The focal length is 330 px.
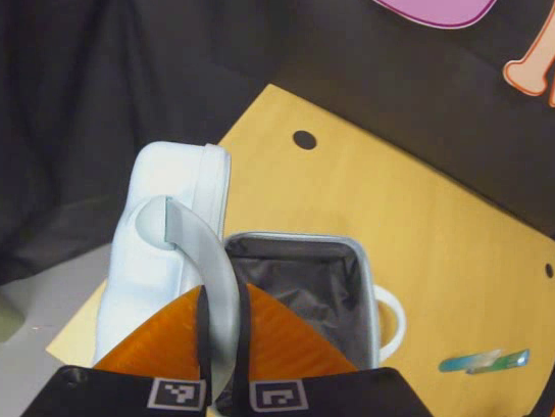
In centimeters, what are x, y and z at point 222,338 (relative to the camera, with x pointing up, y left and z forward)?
(-5.9, 1.9, 11.9)

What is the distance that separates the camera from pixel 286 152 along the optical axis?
0.622m

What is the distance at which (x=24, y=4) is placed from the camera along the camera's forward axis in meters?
0.326

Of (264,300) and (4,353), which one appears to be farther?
(4,353)

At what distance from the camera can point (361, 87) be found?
675mm

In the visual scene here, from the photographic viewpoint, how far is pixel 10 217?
2.173 feet

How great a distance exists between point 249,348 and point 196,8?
2.510 ft

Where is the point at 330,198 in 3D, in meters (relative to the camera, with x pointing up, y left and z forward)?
(0.018, -0.097, 0.597)

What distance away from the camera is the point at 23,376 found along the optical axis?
2.261 ft

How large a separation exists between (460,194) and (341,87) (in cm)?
41.7

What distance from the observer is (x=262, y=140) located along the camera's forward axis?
2.036 ft

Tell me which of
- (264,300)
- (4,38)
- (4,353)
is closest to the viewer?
(264,300)

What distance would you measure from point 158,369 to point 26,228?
0.992 m

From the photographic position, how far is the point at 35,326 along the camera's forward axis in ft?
2.642

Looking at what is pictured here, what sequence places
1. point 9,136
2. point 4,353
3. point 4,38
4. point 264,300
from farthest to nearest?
point 4,353 → point 9,136 → point 4,38 → point 264,300

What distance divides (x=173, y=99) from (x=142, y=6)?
337 mm

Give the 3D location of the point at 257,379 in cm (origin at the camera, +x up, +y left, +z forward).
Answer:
(-5.7, 0.4, 8.3)

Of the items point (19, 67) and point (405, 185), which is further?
point (405, 185)

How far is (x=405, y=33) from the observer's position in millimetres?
520

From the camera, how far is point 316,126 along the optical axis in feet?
2.256

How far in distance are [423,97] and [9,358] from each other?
146.6 cm

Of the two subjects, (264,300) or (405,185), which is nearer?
(264,300)

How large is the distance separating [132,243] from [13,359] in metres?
1.095
